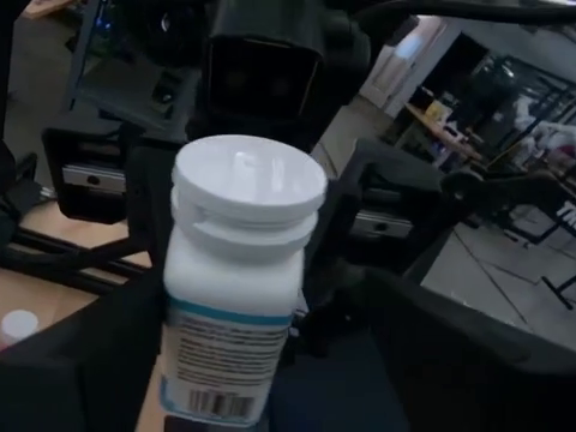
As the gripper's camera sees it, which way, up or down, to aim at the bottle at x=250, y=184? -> The answer is up.
